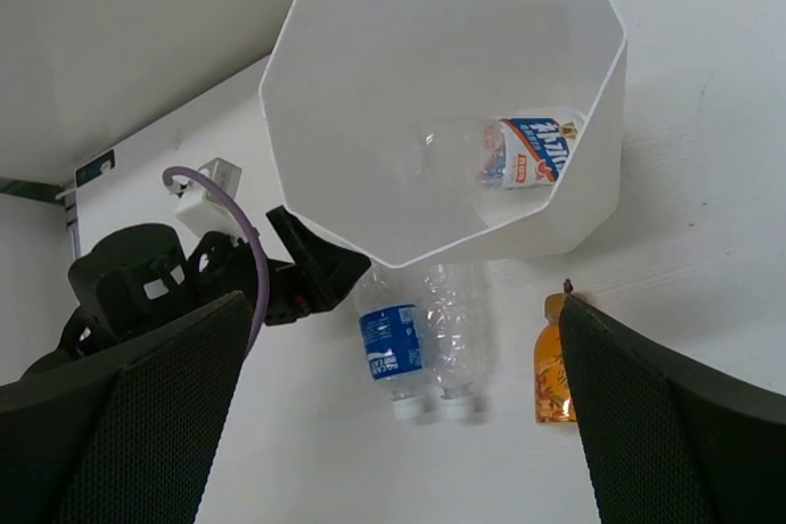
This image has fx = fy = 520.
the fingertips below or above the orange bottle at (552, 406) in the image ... Above
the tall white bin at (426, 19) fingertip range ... 29.6 cm
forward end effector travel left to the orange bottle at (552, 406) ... 9.3 cm
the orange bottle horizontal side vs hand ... Right
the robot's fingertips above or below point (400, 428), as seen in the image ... Above
